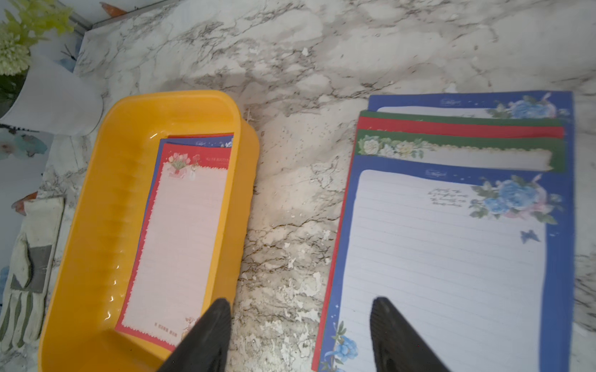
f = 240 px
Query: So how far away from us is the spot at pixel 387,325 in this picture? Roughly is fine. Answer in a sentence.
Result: It's roughly 8 centimeters from the lens.
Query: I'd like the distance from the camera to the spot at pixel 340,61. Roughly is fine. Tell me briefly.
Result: About 30 centimeters.
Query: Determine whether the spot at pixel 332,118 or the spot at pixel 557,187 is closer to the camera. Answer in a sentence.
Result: That would be the spot at pixel 557,187.
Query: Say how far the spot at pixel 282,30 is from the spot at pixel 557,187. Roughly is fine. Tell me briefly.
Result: Approximately 34 centimeters.
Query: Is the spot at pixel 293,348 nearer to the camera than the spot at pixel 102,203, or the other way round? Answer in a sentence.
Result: That's the spot at pixel 293,348.
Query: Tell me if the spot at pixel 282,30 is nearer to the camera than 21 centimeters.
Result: No
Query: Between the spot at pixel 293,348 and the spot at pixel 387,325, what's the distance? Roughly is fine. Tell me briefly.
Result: Straight line: 22 centimeters.
